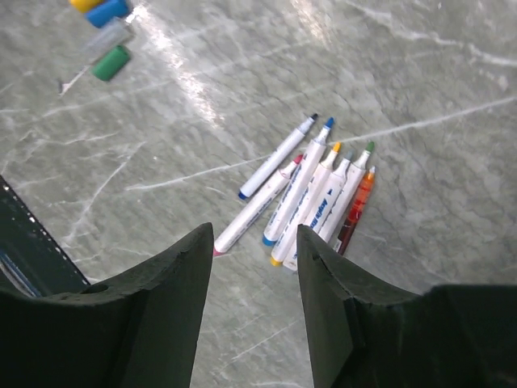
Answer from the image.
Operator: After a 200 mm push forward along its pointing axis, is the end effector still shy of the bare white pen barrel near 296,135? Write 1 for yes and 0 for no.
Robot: 0
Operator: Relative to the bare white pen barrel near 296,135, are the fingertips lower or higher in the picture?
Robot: Lower
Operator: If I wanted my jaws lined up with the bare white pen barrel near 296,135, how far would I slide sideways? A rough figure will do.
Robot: Right 1 in
